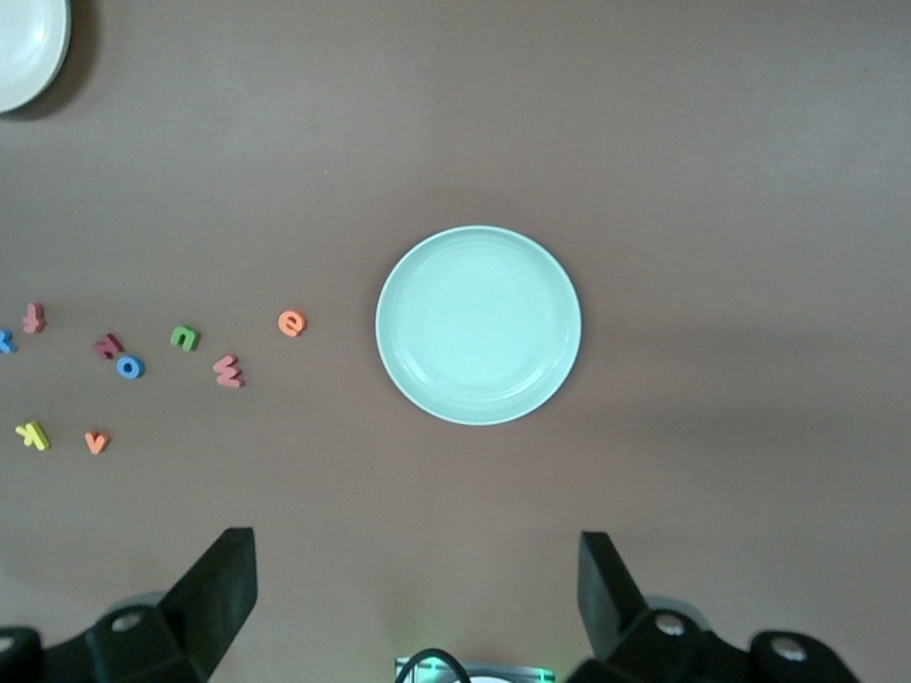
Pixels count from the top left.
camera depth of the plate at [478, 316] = 21.7 in
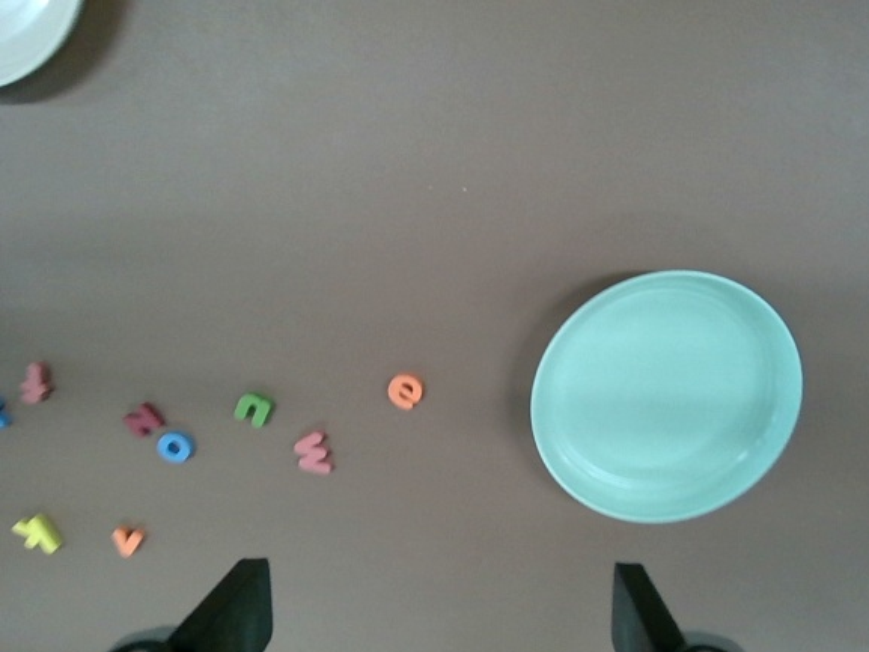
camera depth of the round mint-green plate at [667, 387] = 17.4 in
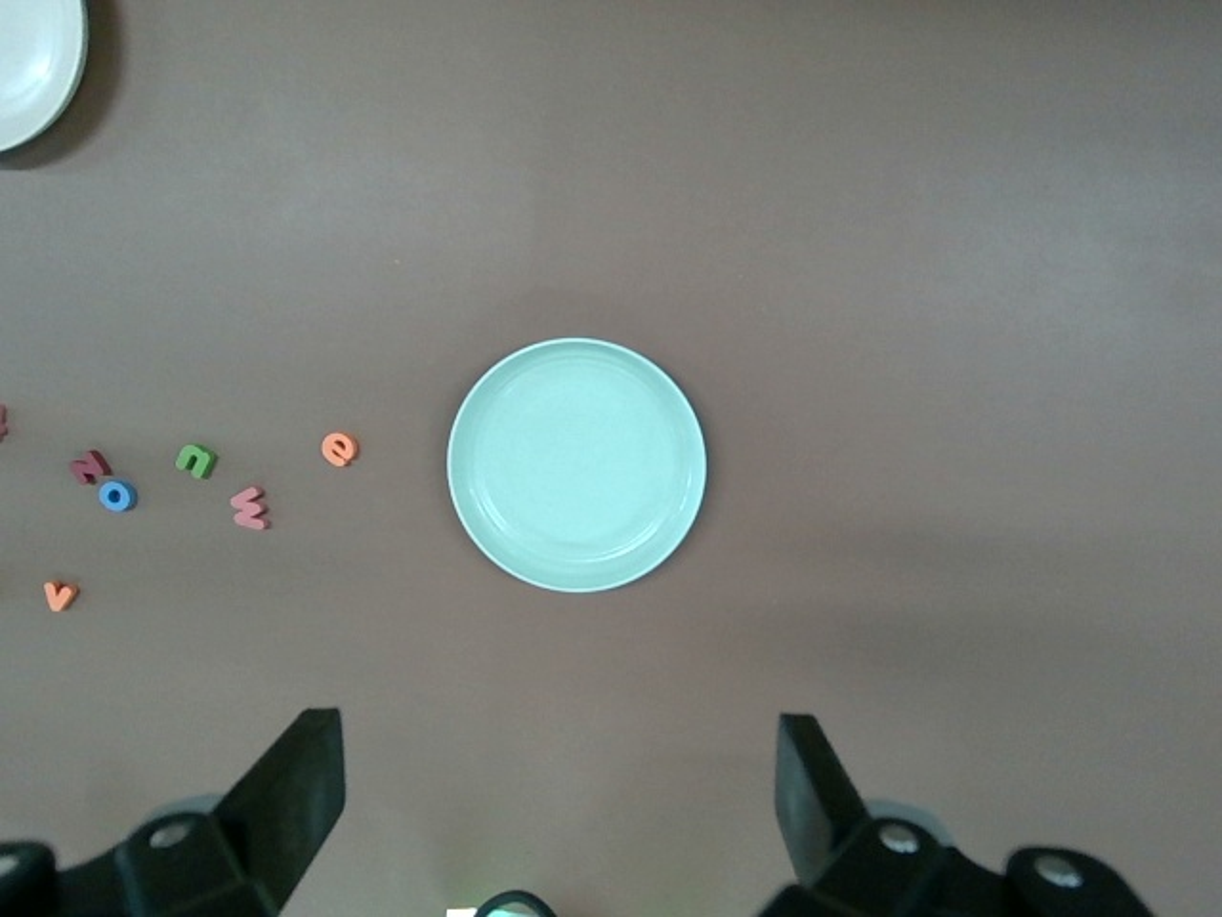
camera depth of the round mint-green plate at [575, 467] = 23.1 in
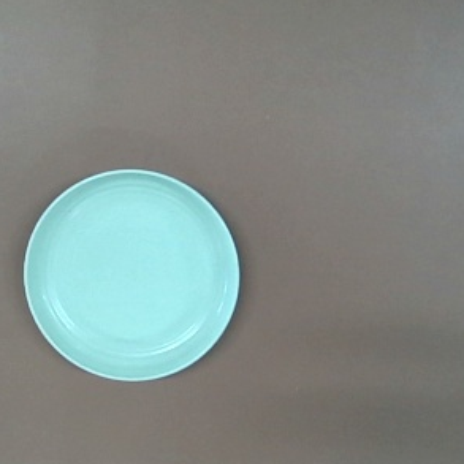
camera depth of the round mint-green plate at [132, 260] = 22.9 in
